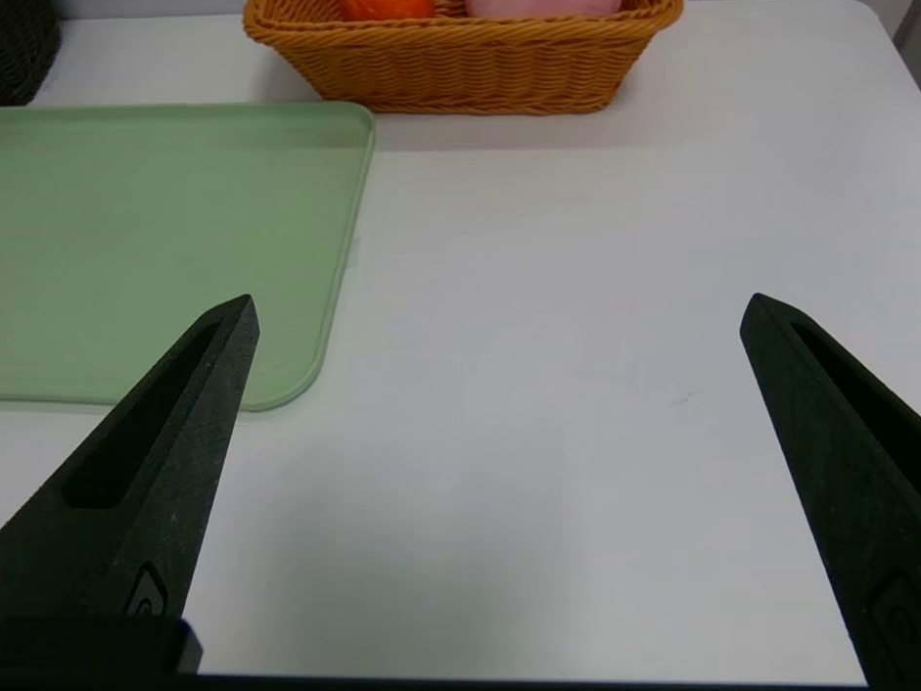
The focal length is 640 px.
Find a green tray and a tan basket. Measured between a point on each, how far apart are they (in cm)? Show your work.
Green tray: pixel (26, 258), depth ≈ 42.8 cm
Tan basket: pixel (452, 63), depth ≈ 43.3 cm
Gap in the image plane ≈ 31.9 cm
Depth gap = 43.3 - 42.8 = 0.5 cm
Straight-line distance = √(gap in the image plane² + depth gap²) = √(31.9² + 0.5²) = 31.9 cm
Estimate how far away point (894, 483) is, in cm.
7.5
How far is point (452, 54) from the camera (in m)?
0.423
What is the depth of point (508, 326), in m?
0.368
